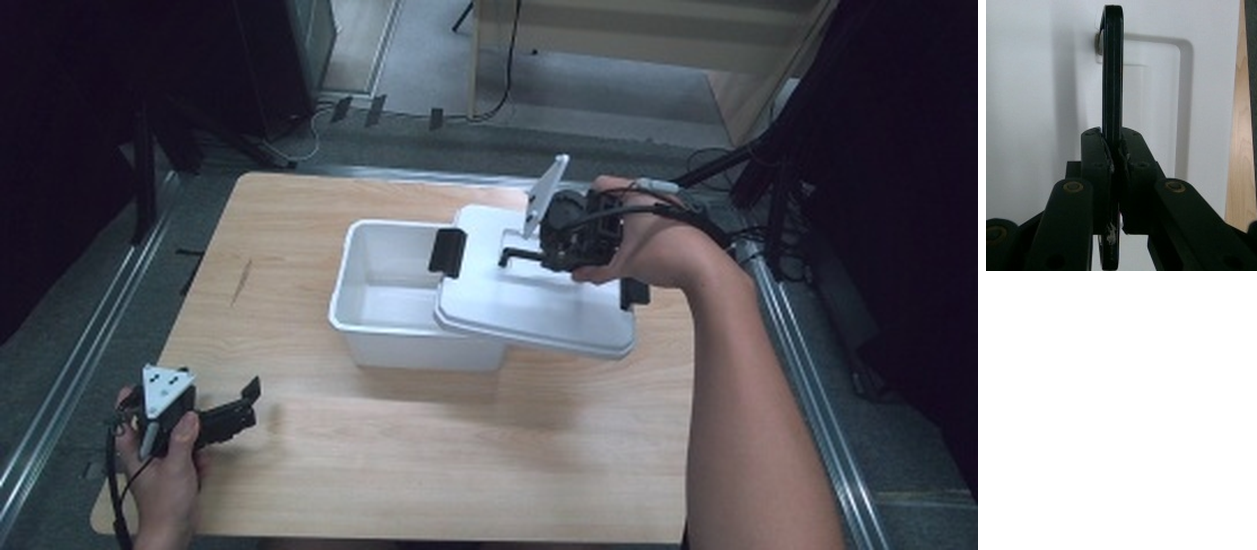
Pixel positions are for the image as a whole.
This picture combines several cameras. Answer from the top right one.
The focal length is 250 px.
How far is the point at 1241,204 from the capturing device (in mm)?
434

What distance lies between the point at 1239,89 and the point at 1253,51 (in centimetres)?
101.6

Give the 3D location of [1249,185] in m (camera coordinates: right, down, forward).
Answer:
(0.211, 0.084, 0.437)

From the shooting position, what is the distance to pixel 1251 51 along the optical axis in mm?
1267

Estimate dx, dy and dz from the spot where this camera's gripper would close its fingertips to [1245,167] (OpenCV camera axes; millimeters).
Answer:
(207, 47, 319)

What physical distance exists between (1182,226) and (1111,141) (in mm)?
45

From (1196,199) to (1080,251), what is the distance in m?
0.036

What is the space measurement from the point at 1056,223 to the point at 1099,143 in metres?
0.042

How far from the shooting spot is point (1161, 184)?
7.6 cm

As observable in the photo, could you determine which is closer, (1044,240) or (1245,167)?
(1044,240)

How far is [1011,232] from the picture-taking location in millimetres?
54

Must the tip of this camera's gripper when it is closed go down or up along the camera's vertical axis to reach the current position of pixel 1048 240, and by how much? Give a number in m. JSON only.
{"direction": "down", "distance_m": 0.016}

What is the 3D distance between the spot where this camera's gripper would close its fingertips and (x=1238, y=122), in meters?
0.364

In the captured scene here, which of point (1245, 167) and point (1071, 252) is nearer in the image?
point (1071, 252)

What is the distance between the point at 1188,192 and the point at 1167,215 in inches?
0.45

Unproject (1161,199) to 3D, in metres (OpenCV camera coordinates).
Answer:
(0.011, 0.017, 0.069)

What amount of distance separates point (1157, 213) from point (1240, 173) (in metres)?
0.401

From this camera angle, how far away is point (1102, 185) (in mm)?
78

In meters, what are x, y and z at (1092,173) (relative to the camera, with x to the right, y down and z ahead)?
(-0.009, 0.012, 0.077)

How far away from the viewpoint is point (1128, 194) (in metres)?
0.079

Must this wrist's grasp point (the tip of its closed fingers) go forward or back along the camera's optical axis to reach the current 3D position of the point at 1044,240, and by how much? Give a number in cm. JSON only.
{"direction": "back", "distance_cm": 6.2}

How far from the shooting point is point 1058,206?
6.2 cm

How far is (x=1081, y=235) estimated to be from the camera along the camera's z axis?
5.3 centimetres

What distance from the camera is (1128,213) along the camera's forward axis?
0.261ft
